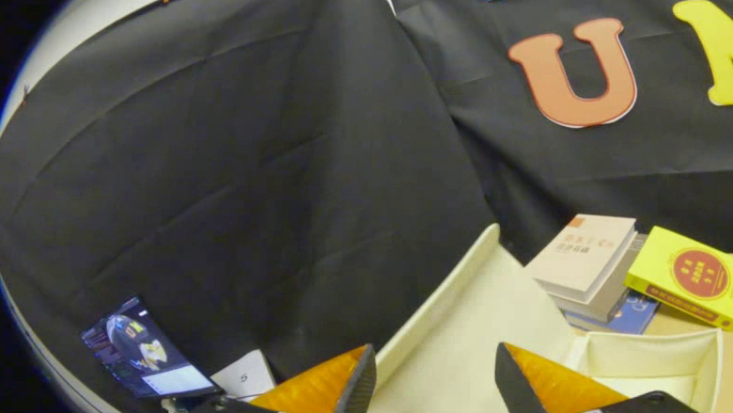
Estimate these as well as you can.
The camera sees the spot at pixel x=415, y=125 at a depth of 35.1 in.
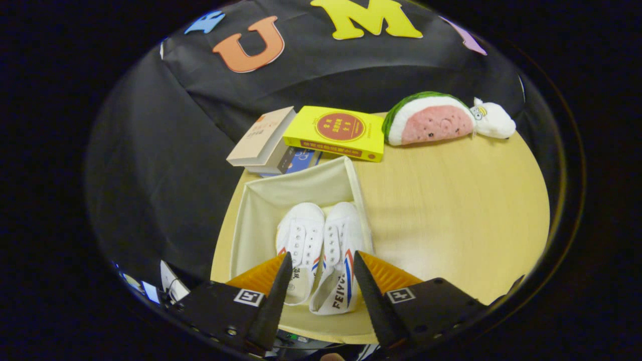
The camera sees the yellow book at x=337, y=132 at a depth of 16.6 in.
